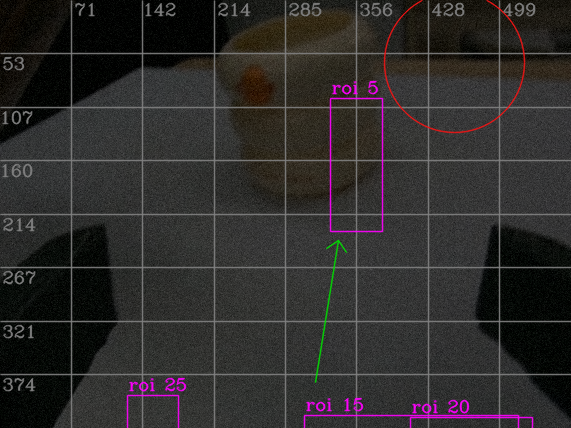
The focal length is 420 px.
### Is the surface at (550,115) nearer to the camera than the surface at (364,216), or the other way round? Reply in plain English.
The surface at (364,216) is in front.

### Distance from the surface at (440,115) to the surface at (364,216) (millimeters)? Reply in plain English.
About 139 mm apart.

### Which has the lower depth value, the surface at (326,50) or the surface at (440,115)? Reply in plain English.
That's the surface at (326,50).

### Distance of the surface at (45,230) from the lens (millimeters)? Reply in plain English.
317 mm.

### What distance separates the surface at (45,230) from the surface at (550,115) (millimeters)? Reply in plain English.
That's roughly 390 mm.

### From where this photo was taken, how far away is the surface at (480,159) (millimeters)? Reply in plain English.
Roughly 289 mm.

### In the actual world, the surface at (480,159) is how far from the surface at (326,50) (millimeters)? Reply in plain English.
That's roughly 132 mm.

